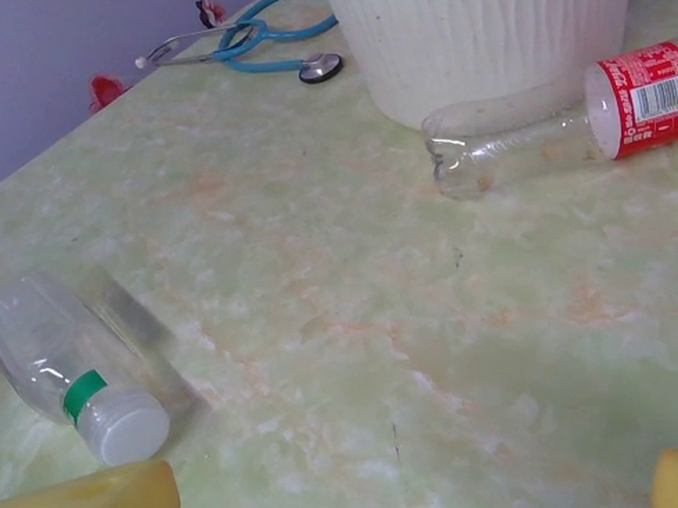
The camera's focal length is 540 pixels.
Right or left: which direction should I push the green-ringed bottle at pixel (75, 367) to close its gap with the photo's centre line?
right
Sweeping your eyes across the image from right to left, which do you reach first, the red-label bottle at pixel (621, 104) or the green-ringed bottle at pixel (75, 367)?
the red-label bottle
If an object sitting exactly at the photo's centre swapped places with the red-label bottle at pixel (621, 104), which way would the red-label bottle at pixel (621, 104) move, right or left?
left
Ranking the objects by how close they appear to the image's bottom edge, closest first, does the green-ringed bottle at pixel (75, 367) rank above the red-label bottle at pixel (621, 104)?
yes
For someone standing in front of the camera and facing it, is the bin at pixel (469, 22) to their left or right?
left
